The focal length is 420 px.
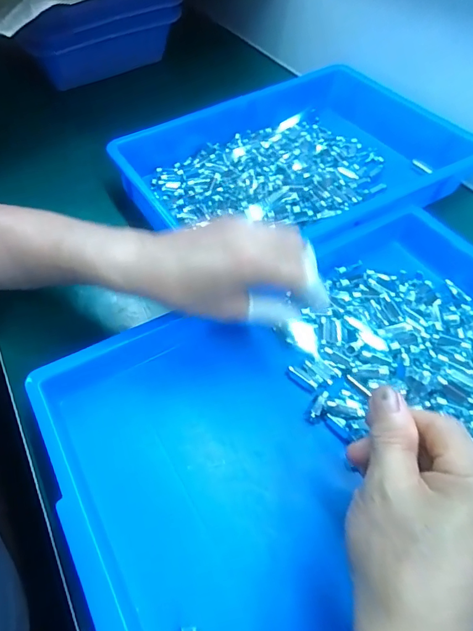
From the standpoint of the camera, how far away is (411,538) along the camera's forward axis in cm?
23.4

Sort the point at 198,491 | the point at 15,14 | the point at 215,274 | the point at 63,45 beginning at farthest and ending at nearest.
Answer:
the point at 63,45 → the point at 15,14 → the point at 198,491 → the point at 215,274

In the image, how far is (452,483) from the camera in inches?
9.69

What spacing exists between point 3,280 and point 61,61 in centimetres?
42.3

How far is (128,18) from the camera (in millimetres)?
576

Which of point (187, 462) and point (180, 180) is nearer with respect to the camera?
point (187, 462)

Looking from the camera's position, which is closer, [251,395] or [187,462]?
[187,462]

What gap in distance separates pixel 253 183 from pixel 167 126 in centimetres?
12.8

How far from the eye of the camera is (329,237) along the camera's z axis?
0.425m

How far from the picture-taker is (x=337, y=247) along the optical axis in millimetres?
441

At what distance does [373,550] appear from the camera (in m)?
0.237

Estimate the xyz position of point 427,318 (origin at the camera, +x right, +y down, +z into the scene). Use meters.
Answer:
(0.161, -0.003, 0.424)

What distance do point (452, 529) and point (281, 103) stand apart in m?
0.518

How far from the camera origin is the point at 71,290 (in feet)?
1.348

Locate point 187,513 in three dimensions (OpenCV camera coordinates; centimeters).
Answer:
(-4.3, 14.5, 32.3)

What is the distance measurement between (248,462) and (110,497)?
0.367 ft

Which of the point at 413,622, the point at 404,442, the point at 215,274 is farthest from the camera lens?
the point at 215,274

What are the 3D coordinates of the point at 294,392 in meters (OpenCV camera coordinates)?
(0.041, 0.062, 0.386)

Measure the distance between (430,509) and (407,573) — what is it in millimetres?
32

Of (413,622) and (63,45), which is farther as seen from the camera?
(63,45)

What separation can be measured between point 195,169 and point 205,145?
52 millimetres

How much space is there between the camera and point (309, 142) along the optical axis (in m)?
0.560

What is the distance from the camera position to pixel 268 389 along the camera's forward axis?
0.386m
